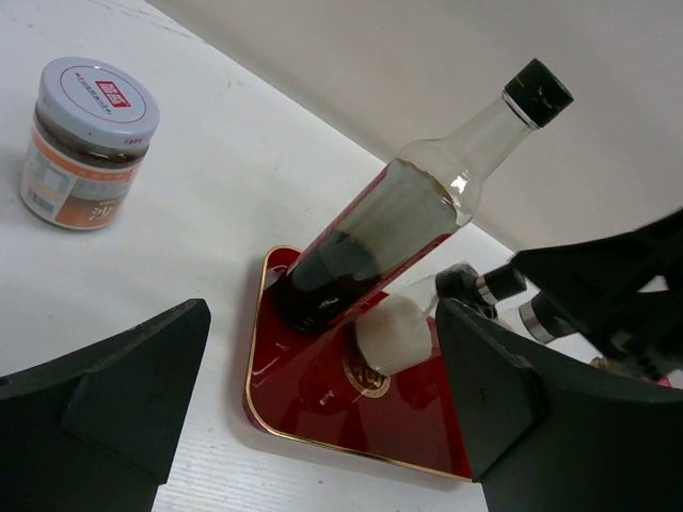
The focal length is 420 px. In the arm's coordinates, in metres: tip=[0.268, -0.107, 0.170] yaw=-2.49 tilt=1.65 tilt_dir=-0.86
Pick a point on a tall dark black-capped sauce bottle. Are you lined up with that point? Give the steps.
Tall dark black-capped sauce bottle: pixel (423, 196)
Going straight down, the gripper lands at: (159, 446)
Gap right in the picture ≈ 0.065 m
Gap up in the picture ≈ 0.110 m
Picture right, in the arm's axes = (cos(yaw), sin(yaw)) = (cos(-2.49), sin(-2.49)) = (-0.795, -0.606)
Picture up, in the arm's axes = (-sin(yaw), cos(yaw)) = (0.606, -0.795)
Move = gap right · picture right + gap up · picture up = 0.065 · (-0.795, -0.606) + 0.110 · (0.606, -0.795) = (0.015, -0.127) m
Target = tip + move = (0.268, -0.107) + (0.015, -0.127) = (0.283, -0.234) m
Length of the move = √(0.015² + (-0.127)²) = 0.128 m
Lined up (within 0.02 m)? 0.128 ≥ 0.02, so no
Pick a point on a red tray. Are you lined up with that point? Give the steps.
Red tray: pixel (407, 427)
Going straight down, the gripper lands at: (159, 446)
Gap right in the picture ≈ 0.200 m
Gap up in the picture ≈ 0.063 m
Picture right, in the arm's axes = (cos(yaw), sin(yaw)) = (cos(-2.49), sin(-2.49)) = (-0.795, -0.606)
Picture up, in the arm's axes = (-sin(yaw), cos(yaw)) = (0.606, -0.795)
Move = gap right · picture right + gap up · picture up = 0.200 · (-0.795, -0.606) + 0.063 · (0.606, -0.795) = (-0.121, -0.171) m
Target = tip + move = (0.268, -0.107) + (-0.121, -0.171) = (0.147, -0.278) m
Length of the move = √((-0.121)² + (-0.171)²) = 0.209 m
Lined up (within 0.02 m)? 0.209 ≥ 0.02, so no
